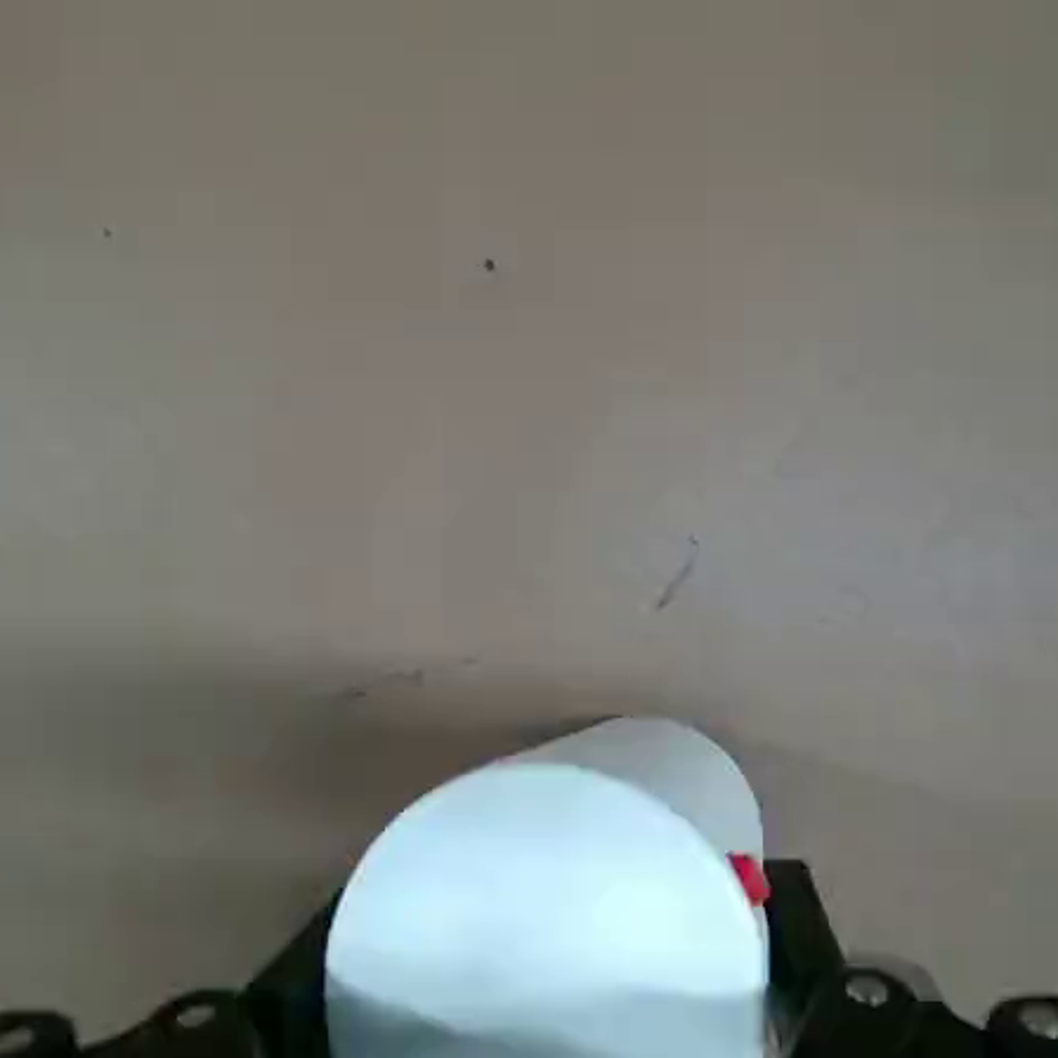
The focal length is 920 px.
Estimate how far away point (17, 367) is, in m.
0.235
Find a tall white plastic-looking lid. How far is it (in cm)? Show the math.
Pixel: (549, 955)
Endpoints: (329, 948), (763, 948)
Size in the image = 763 - 329 = 434 px
Real size ≈ 5.5 cm
Distance = focal length * real size / size in the image = 920 * 5.5 / 434 = 11.7 cm
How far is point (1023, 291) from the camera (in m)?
0.241
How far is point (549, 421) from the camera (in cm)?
23.7
